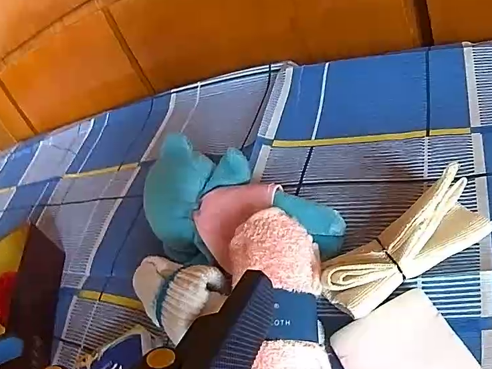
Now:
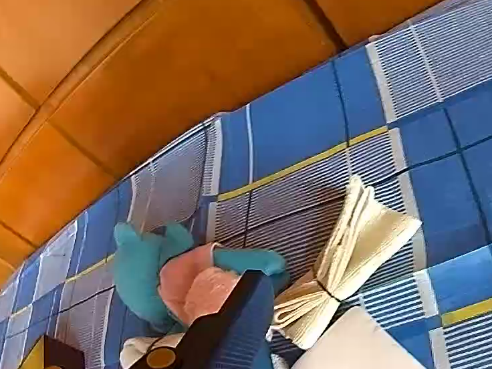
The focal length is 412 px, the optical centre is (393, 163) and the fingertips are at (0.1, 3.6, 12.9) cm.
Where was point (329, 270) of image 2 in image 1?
[405, 246]
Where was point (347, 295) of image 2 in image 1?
[411, 276]
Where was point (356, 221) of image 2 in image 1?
[443, 207]
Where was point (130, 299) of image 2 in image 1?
[153, 215]
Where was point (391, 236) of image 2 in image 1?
[467, 231]
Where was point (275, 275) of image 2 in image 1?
[336, 237]
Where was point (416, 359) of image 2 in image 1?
[470, 353]
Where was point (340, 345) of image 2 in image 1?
[391, 324]
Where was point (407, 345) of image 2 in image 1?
[463, 338]
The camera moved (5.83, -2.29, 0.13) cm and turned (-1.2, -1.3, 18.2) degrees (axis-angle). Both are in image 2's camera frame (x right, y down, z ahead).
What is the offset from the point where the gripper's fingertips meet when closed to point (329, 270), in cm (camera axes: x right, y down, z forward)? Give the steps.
In image 1: (405, 246)
Lens distortion: small
Without the rotation = (405, 246) rotated by (1.2, 1.3, -18.2) degrees = (438, 228)
Shift in x = 438 - 329 = 109 px
Pixels from centre = 438 - 393 = 45 px
Depth = (focal length * move right - pixels from centre * move ahead) / shift = (412 * 5.83 - 45 * 0.13) / 109 = (2401.96 - 5.85) / 109 = 2396.11 / 109 = 22.0 cm
Right of the camera ≈ -3.5 cm
Down from the camera ≈ 5.9 cm
Offset = (right, down, depth) - fingertips = (-3.5, 5.9, 22.0) - (0.1, 3.6, 12.9) = (-3.6, 2.3, 9.1) cm
Would closing now pinch that exact spot? no
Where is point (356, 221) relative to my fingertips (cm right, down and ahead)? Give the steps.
In image 1: (443, 207)
Lens distortion: small
Without the rotation = (443, 207) rotated by (1.2, 1.3, -18.2) degrees = (462, 179)
Shift in x = 462 - 356 = 106 px
Pixels from centre = 462 - 393 = 69 px
Depth = (focal length * move right - pixels from centre * move ahead) / shift = (412 * 5.83 - 69 * 0.13) / 106 = (2401.96 - 8.97) / 106 = 2392.99 / 106 = 22.6 cm
Right of the camera = (x - centre x) * depth / focal length = (356 - 393) * 22.6 / 412 = -2.0 cm
Down from the camera = (y - centre y) * depth / focal length = (221 - 163) * 22.6 / 412 = 3.2 cm
Offset = (right, down, depth) - fingertips = (-2.0, 3.2, 22.6) - (0.1, 3.6, 12.9) = (-2.1, -0.4, 9.7) cm
Would closing now pinch that exact spot? no
